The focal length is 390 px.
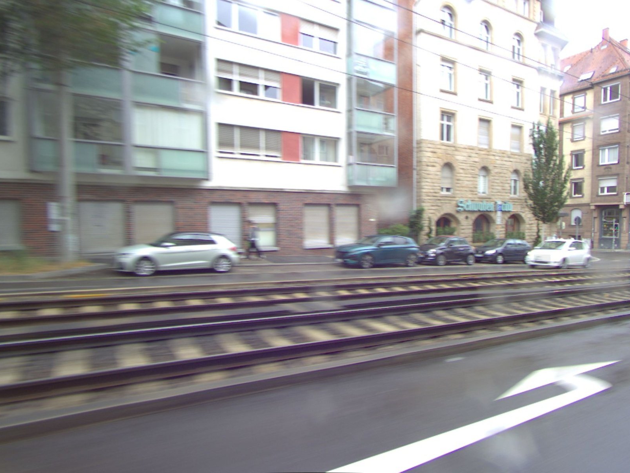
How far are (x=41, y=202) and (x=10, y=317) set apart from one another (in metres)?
9.91

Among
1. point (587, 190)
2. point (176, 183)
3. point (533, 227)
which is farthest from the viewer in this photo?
point (587, 190)

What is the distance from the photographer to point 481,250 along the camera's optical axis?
22.3 metres

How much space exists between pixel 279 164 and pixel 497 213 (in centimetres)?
1495

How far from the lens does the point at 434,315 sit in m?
7.89

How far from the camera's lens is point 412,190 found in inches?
997

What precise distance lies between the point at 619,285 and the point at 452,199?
14.2m

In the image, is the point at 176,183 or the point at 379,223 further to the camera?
the point at 379,223

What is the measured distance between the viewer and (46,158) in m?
14.3

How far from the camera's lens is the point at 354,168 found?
2167 centimetres

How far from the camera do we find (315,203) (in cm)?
2118

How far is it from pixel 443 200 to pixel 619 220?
2982 cm

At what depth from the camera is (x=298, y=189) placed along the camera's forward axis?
20.4 metres

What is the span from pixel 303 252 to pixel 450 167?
41.5 feet

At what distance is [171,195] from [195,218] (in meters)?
1.40

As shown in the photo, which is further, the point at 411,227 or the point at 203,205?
the point at 411,227

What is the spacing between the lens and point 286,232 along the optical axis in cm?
2026

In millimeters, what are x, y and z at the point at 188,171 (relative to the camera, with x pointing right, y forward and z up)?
(-5520, 16959, 2719)

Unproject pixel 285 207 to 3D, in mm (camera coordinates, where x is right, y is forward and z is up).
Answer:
(-1530, 20059, 1452)

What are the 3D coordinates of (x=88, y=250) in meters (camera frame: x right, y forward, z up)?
(-9.19, 15.78, -0.54)

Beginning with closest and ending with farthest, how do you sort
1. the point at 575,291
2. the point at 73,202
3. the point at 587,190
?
the point at 575,291 < the point at 73,202 < the point at 587,190

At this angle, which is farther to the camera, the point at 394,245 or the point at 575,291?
the point at 394,245

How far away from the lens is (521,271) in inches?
637
